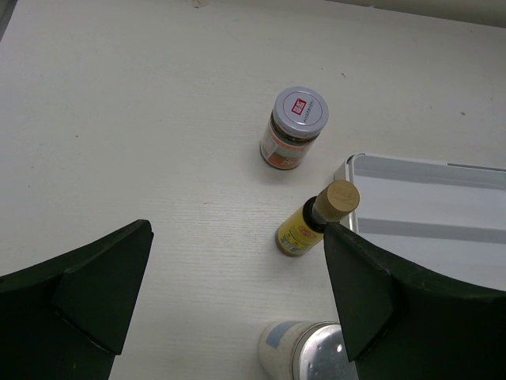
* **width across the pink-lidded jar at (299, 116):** 55 mm
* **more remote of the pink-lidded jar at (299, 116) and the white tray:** The white tray
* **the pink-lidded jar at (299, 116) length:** 105 mm
